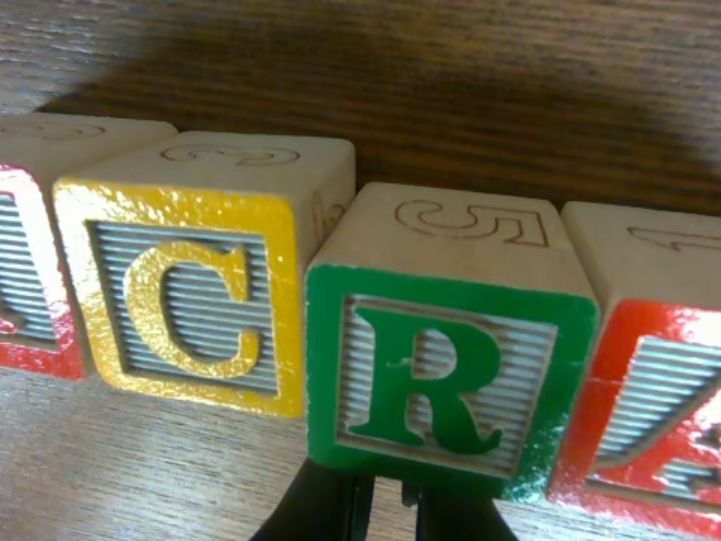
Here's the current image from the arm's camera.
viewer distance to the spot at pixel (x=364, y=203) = 6.8 centimeters
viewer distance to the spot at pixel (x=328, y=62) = 7.1 centimeters
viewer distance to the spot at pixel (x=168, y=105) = 7.9 centimeters
